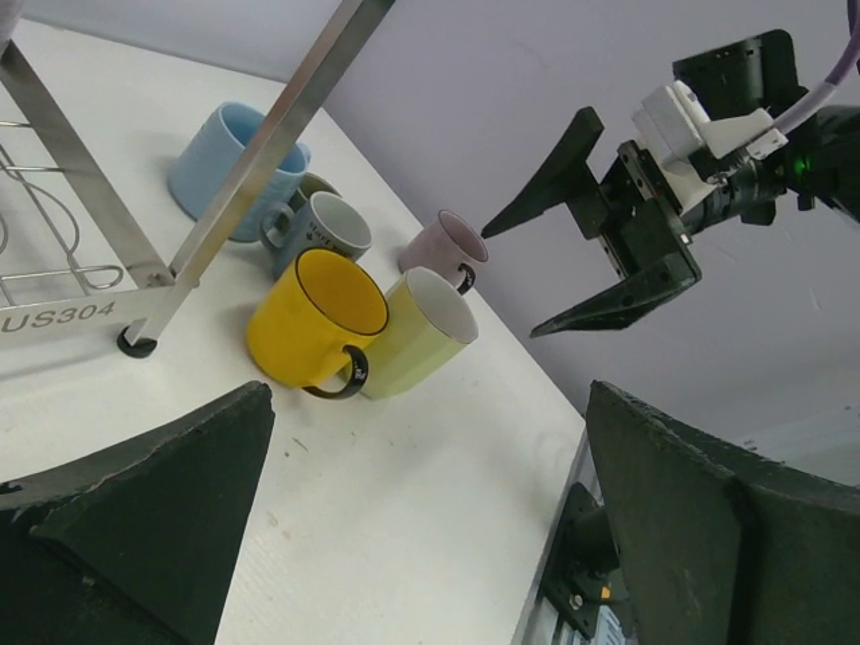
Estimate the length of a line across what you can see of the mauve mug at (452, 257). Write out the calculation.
True size ≈ 8.7 cm
Edge pixels: (416, 236), (474, 270)
Apparent size = √((474 - 416)² + (270 - 236)²) = 67 px
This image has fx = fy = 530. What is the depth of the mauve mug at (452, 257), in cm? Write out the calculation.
Distance from the camera = focal length × true size / apparent size = 530 × 8.7 / 67 = 68.8 cm
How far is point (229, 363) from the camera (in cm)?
40.1
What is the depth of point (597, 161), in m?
0.76
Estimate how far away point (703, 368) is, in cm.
76.5
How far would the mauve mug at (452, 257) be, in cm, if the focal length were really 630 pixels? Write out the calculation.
Distance from the camera = focal length × true size / apparent size = 630 × 8.7 / 67 = 81.8 cm
